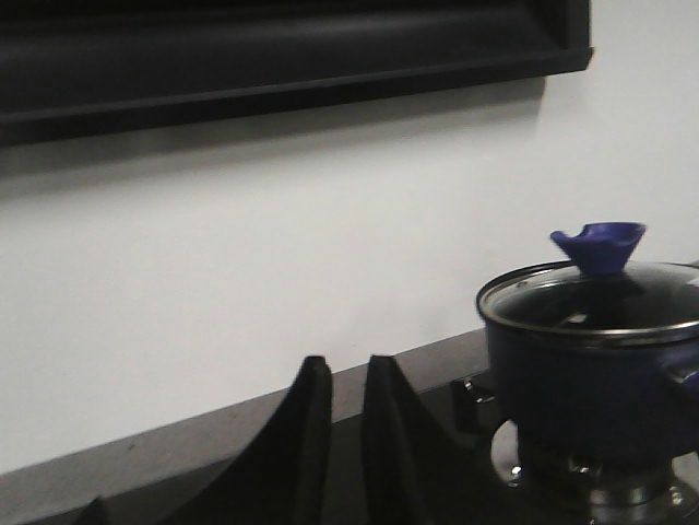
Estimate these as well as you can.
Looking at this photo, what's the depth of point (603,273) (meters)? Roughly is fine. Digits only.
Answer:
0.38
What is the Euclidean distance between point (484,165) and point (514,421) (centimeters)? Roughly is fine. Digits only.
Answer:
35
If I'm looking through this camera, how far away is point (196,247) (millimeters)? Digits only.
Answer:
542
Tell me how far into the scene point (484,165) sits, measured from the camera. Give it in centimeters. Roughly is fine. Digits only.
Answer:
64
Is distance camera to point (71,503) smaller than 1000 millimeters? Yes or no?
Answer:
yes
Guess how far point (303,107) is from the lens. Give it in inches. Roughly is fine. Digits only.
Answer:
20
